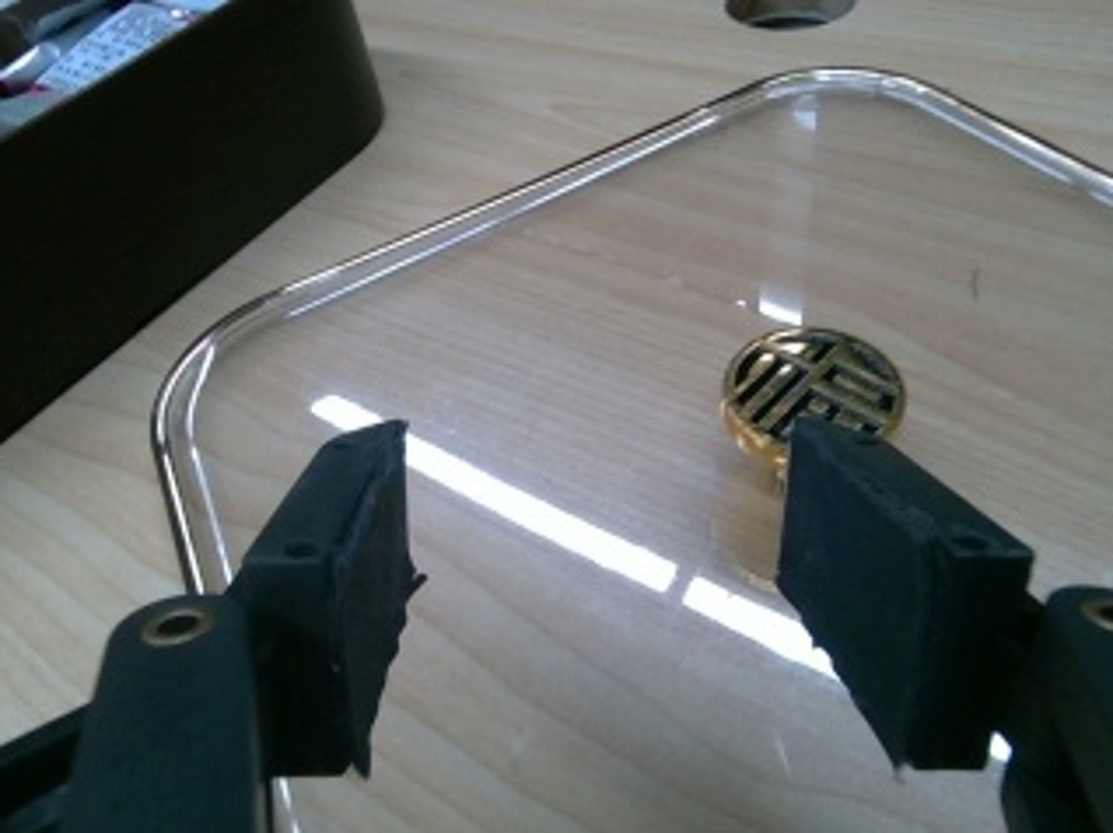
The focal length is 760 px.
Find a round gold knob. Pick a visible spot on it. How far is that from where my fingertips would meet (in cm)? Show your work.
Where the fingertips would meet: pixel (590, 478), depth ~ 11.2 cm
Round gold knob: pixel (813, 390), depth ~ 14.3 cm
Forward = object depth - fingertip depth = 14.3 - 11.2 = 3.1 cm
Right of the fingertips ~ 4.5 cm
Down from the fingertips ~ -1.4 cm
Distance = sqrt(forward**2 + right**2 + down**2) = sqrt(3.1**2 + 4.5**2 + (-1.4)**2) = 5.6 cm
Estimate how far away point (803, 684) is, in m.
0.138
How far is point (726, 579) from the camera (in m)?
0.153
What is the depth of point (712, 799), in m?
0.128
